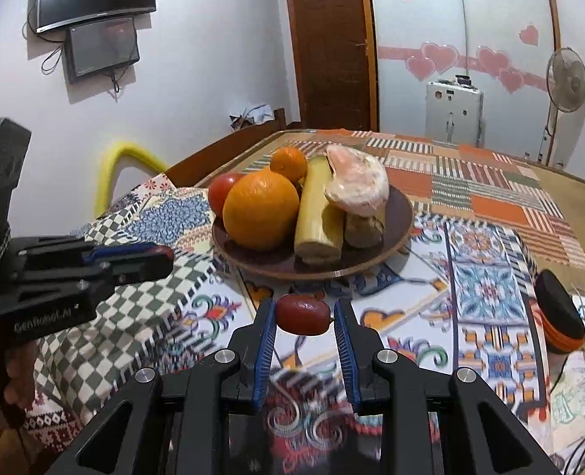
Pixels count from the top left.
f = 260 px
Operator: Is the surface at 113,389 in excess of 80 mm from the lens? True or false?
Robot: True.
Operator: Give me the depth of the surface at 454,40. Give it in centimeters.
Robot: 123.6 cm.
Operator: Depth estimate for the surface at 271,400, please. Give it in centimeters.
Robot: 13.2 cm.
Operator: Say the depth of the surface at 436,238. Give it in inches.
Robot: 9.3 in.
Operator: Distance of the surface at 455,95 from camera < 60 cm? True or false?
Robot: False.
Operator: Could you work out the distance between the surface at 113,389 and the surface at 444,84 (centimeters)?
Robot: 186.0 cm.
